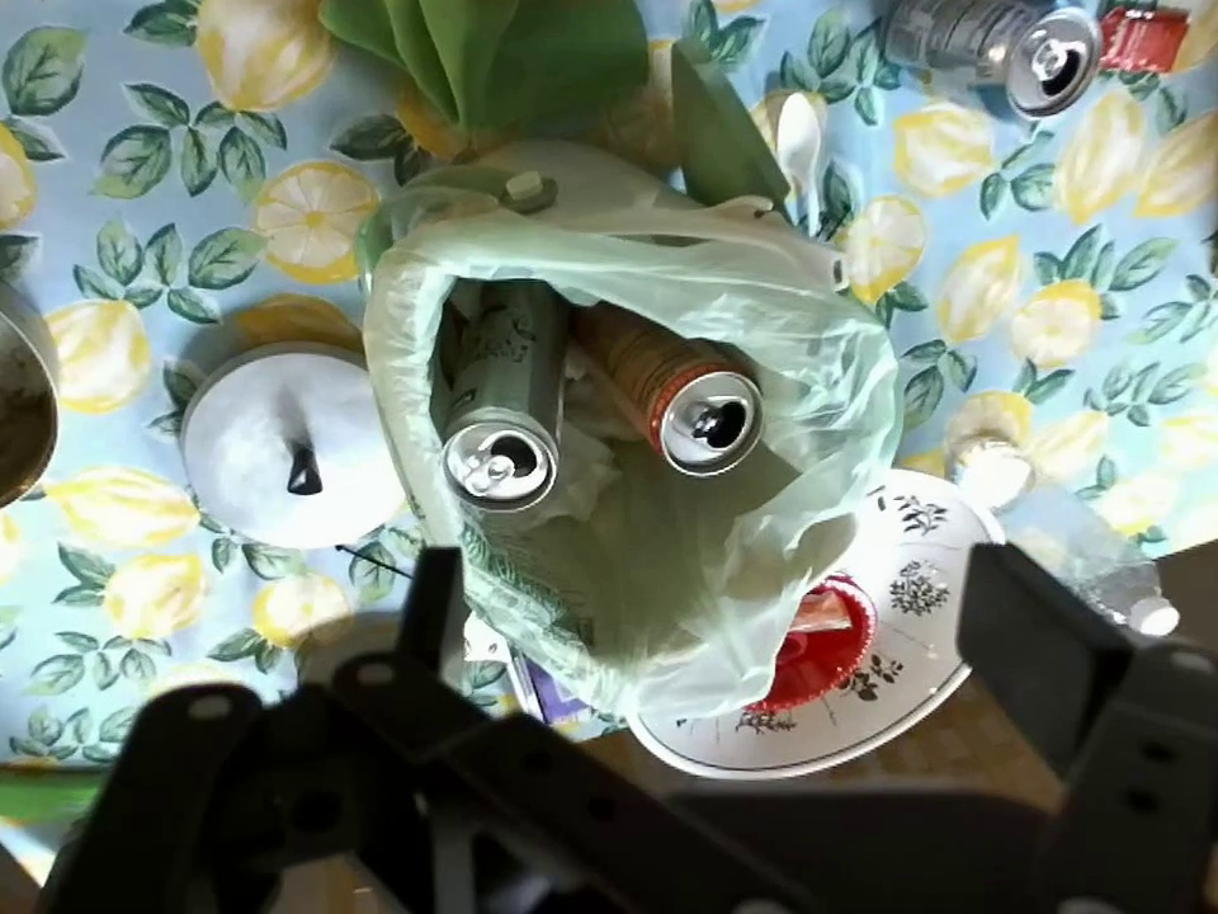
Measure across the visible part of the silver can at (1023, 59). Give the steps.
Physical size ≈ 11.9 cm
Edge pixels: (887, 59), (1099, 59)
Size in pixels = 1099 − 887 = 212 px
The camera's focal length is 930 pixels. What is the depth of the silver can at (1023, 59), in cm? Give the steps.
Depth = focal length × physical size ÷ size in pixels = 930 × 11.9 ÷ 212 = 52.2 cm
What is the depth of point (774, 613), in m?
0.483
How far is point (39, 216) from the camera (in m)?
0.528
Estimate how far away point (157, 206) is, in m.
0.537
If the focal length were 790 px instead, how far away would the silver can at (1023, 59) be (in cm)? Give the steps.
Depth = focal length × physical size ÷ size in pixels = 790 × 11.9 ÷ 212 = 44.3 cm
